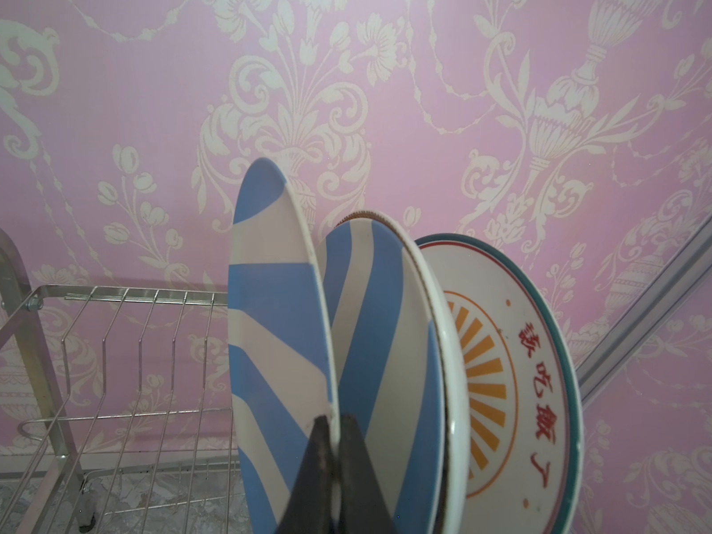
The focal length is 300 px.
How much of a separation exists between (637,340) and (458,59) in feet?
1.765

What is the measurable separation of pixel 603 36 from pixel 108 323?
23.55 inches

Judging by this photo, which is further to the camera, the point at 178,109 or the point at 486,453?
the point at 178,109

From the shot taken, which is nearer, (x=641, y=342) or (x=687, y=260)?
(x=687, y=260)

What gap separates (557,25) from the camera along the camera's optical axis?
0.292 meters

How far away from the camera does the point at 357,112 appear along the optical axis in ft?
0.945

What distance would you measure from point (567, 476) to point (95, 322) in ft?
1.443

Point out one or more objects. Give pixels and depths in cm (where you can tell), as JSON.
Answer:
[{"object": "orange sunburst plate", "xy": [504, 361], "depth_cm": 18.0}, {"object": "blue-white striped plate", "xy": [273, 324]}]

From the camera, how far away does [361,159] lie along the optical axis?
311 mm

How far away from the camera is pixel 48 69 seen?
8.52 inches

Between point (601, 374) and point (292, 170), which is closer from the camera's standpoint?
point (292, 170)

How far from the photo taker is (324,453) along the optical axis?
0.248 ft

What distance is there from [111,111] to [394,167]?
10.45 inches

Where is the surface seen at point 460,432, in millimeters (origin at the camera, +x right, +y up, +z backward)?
(34, -52, -105)

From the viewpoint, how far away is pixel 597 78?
1.073 ft

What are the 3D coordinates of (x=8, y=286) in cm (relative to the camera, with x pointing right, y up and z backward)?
(-24.6, -1.3, -19.3)

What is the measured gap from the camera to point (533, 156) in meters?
0.356

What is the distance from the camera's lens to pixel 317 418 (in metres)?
0.089
